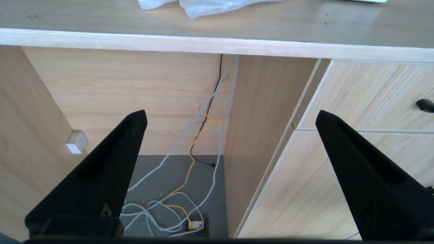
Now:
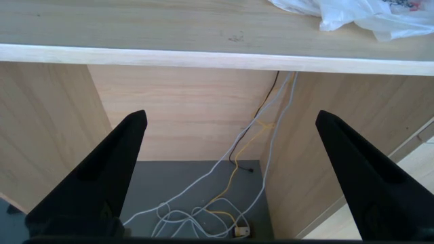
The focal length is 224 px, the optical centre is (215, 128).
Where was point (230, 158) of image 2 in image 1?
[192, 153]
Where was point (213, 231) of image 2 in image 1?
[167, 224]
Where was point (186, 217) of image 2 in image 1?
[141, 210]
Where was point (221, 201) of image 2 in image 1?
[178, 195]
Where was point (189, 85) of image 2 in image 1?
[135, 77]
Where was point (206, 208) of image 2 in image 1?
[162, 202]
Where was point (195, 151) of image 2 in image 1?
[156, 145]
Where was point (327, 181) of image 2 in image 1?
[251, 174]
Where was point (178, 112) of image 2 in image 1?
[130, 105]
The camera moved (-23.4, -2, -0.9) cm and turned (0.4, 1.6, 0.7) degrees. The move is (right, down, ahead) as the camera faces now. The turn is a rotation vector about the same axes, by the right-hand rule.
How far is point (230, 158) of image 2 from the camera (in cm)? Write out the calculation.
Match in image 1: (192, 153)
Lens distortion: small
Corrected for the turn = (192, 153) rotated by (-0.4, -1.6, -0.7) degrees = (186, 155)
Shift in x = 186 - 230 = -44 px
Pixels from centre = 186 - 215 = -29 px
Depth = (focal length · move right - pixels from centre · move ahead) / shift = (224 · (-23.4) - (-29) · (-0.9)) / (-44) = (-5241.6 - 26.1) / (-44) = -5267.7 / (-44) = 119.7 cm
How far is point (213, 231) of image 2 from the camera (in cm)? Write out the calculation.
Match in image 1: (167, 224)
Lens distortion: small
Corrected for the turn = (167, 224) rotated by (-0.4, -1.6, -0.7) degrees = (161, 227)
Shift in x = 161 - 213 = -52 px
Pixels from centre = 161 - 215 = -54 px
Depth = (focal length · move right - pixels from centre · move ahead) / shift = (224 · (-23.4) - (-54) · (-0.9)) / (-52) = (-5241.6 - 48.6) / (-52) = -5290.2 / (-52) = 101.7 cm
